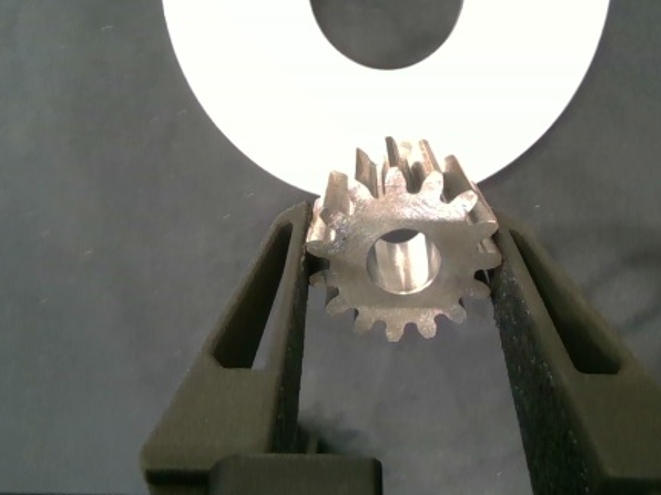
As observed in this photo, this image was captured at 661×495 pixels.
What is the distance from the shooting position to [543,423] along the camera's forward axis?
80 mm

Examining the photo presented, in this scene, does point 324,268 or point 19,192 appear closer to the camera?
point 324,268

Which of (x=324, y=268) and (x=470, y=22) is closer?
(x=324, y=268)

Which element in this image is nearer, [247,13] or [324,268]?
[324,268]

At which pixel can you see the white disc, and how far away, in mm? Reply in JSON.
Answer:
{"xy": [249, 100], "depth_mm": 168}

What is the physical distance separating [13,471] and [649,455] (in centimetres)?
24.4

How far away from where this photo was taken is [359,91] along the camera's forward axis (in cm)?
16.5

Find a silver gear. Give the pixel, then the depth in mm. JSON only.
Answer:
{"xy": [401, 258], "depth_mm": 117}

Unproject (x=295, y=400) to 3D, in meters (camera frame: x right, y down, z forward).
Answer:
(-0.006, 0.027, 0.087)

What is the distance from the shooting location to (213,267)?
0.190 m

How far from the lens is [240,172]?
17.9 cm

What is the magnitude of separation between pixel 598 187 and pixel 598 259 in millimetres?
28

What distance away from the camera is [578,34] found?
0.519 feet

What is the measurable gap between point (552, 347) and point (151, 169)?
0.149m

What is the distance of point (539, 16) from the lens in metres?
0.157

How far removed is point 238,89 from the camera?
0.167 meters

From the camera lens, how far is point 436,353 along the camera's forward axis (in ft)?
0.640

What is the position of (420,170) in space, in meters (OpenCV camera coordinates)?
(0.019, -0.016, 0.101)

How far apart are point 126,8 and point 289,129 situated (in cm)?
6.7
